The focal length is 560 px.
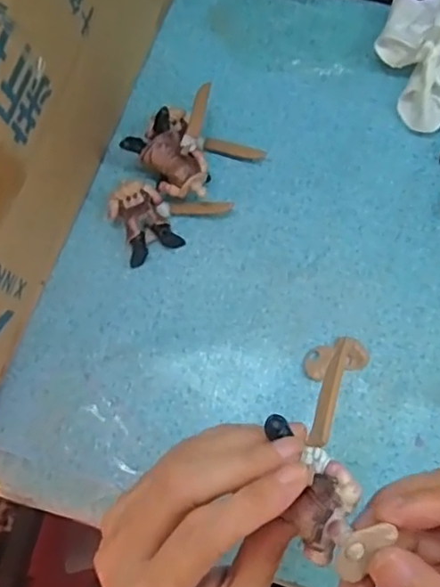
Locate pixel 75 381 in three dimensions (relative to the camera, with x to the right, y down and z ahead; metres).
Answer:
(-0.093, 0.058, 0.378)

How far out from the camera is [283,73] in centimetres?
42.3

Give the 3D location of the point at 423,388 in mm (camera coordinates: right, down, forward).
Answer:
(134, 63, 358)

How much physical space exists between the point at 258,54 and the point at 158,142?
11.8 centimetres

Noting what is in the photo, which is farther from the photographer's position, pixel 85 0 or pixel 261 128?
pixel 261 128

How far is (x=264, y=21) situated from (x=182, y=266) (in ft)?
0.663

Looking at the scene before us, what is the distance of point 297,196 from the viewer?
398 mm

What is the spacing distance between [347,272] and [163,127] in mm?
157

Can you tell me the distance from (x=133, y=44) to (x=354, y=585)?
366mm

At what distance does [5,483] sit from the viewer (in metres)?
0.368

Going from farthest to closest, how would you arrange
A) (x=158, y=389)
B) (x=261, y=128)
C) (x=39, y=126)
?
1. (x=261, y=128)
2. (x=158, y=389)
3. (x=39, y=126)

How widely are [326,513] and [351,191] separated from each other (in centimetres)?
26.0

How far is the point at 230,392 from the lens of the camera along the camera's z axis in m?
0.366

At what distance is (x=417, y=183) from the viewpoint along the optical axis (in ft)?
1.281

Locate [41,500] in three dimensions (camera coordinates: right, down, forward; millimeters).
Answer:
(-110, 130, 363)

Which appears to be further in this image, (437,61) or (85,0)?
(437,61)

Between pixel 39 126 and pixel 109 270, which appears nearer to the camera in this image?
pixel 39 126

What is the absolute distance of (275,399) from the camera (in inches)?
14.25

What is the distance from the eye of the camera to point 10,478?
1.208ft

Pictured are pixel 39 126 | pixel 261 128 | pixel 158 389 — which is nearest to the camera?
pixel 39 126

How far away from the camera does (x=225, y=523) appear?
184 millimetres

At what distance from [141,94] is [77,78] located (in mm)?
90

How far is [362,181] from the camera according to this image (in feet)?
1.295
